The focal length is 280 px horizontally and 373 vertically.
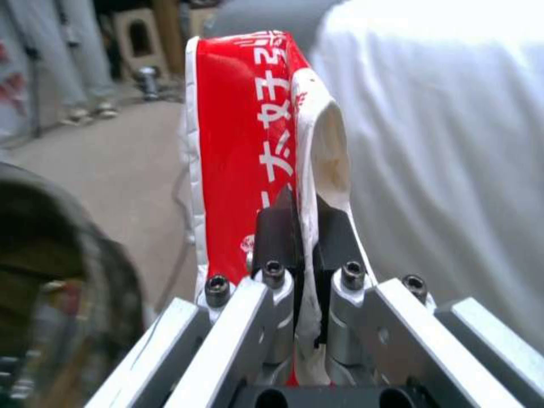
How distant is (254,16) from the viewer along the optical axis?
0.549 m

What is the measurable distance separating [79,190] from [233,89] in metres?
1.368

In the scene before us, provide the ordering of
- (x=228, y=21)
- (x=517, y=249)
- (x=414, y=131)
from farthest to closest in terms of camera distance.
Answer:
(x=228, y=21), (x=414, y=131), (x=517, y=249)

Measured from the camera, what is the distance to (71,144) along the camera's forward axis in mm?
1569

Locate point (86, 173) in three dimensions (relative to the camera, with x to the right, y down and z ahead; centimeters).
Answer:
(-90.6, -11.0, 134.2)

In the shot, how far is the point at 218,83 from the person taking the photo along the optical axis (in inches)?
6.06

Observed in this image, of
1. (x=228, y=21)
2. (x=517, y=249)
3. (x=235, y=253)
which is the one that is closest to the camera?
(x=235, y=253)

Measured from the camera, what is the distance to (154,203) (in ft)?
3.658

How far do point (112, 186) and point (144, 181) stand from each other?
0.141m

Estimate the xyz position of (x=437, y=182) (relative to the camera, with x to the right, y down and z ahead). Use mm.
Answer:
(171, -16, 284)

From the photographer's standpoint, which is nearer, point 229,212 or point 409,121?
point 229,212

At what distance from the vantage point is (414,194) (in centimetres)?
30.7

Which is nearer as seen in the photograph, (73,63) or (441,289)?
(441,289)

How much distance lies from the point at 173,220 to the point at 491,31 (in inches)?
38.82

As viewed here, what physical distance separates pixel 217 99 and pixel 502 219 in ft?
0.842

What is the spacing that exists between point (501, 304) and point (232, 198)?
267mm

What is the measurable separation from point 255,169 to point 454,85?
0.226 meters

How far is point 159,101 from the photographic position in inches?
76.53

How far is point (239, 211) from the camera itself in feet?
0.511

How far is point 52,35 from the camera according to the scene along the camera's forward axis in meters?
1.463

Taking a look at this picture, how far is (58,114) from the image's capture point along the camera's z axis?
1749 millimetres

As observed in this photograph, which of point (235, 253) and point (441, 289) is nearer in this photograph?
point (235, 253)

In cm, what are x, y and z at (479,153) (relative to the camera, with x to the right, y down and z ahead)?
(19.0, -3.4, 25.0)
